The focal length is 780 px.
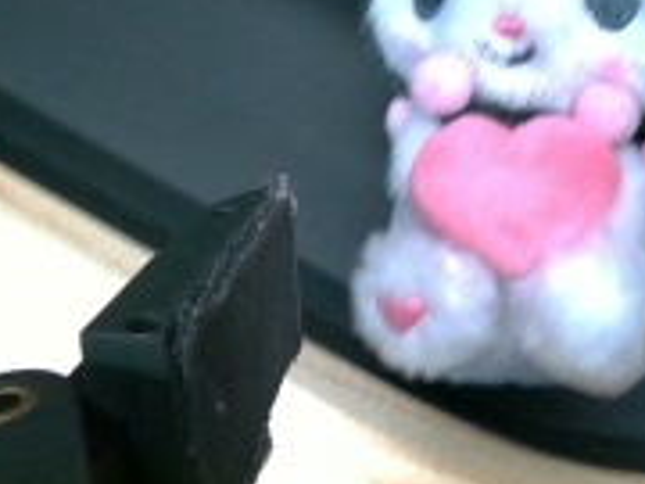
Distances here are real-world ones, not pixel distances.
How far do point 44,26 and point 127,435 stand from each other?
0.139 meters

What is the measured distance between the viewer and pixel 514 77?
11.9 centimetres

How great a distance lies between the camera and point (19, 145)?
0.598 ft

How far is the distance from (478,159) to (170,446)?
0.062m

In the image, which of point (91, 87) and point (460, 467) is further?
point (91, 87)

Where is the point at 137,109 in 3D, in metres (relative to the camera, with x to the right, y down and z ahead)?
(-0.039, -0.029, 0.182)

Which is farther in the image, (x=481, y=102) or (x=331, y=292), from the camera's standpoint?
(x=331, y=292)

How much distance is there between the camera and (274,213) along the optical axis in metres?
0.097

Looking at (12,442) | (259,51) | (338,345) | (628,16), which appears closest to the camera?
(12,442)

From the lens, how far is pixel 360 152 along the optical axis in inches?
6.68

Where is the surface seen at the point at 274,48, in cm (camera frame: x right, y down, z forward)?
(-1.0, -4.3, 17.6)

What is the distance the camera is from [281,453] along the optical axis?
169 mm

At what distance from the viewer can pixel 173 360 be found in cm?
7.1

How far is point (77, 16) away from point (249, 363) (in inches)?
5.01

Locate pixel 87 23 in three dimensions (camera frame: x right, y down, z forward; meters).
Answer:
(-0.051, -0.049, 0.187)

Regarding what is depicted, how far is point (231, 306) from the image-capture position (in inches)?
3.24

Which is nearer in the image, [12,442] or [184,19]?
[12,442]

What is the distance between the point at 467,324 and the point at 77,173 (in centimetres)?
10.0

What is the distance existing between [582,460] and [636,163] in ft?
0.186

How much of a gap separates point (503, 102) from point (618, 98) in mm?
18

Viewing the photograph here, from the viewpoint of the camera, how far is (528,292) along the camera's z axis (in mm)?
112

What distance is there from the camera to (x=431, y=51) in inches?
4.89

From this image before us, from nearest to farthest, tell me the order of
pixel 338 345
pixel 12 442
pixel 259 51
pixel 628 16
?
pixel 12 442, pixel 628 16, pixel 338 345, pixel 259 51
